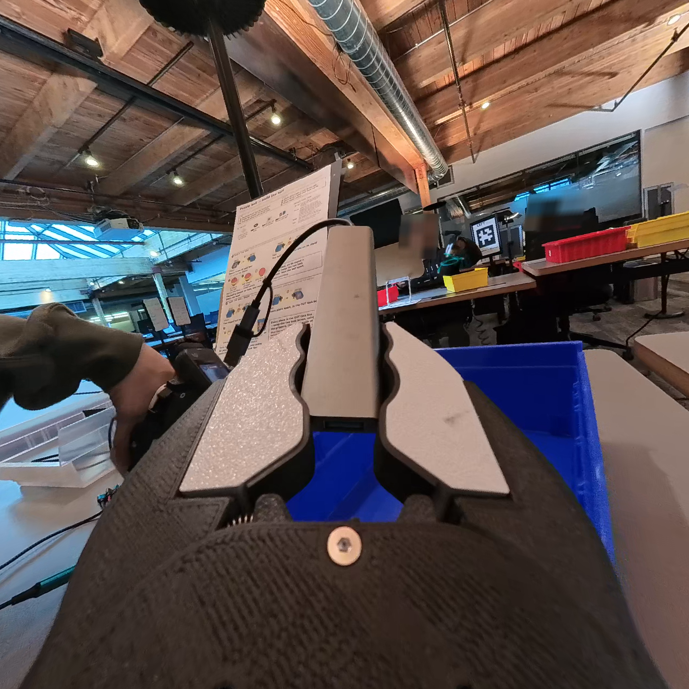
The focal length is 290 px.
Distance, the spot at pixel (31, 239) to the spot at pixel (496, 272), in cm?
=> 724
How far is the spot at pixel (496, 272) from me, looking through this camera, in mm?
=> 2527
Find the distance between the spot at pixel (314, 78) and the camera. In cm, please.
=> 263
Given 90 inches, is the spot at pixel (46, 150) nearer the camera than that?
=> No.
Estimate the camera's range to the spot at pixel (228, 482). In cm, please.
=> 6
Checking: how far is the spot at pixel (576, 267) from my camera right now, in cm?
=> 131
